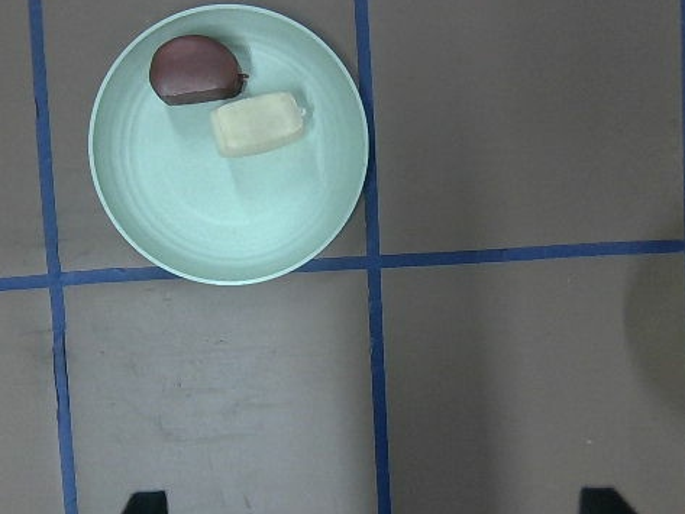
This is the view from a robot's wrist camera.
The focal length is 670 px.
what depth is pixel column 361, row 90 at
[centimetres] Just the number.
50.6
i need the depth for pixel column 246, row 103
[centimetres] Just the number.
45.8
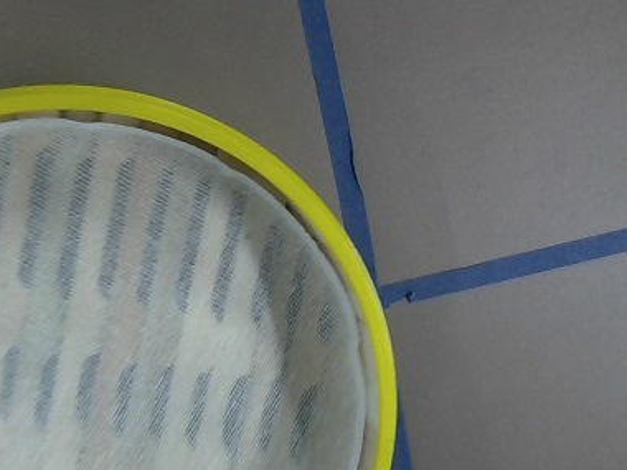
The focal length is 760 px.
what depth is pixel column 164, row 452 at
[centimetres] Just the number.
28.3
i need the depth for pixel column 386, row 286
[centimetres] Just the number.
31.9
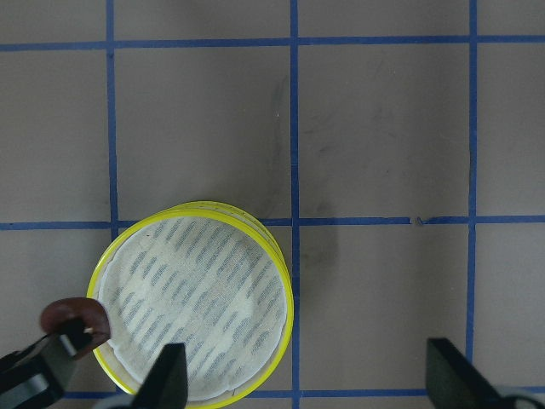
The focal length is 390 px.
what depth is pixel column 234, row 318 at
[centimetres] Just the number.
45.1
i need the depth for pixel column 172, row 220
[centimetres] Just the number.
44.8
